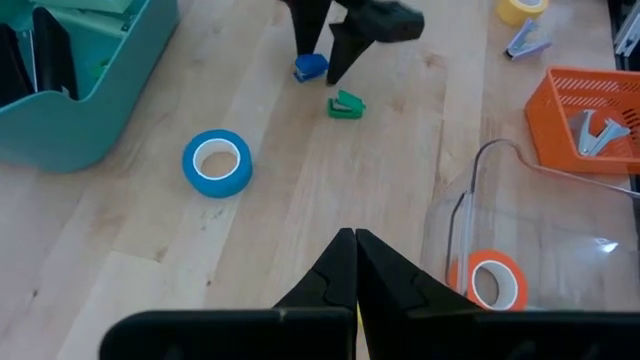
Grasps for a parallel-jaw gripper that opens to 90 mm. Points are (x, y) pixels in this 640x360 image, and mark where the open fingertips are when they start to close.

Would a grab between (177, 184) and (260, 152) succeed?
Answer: Yes

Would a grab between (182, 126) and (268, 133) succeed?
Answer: No

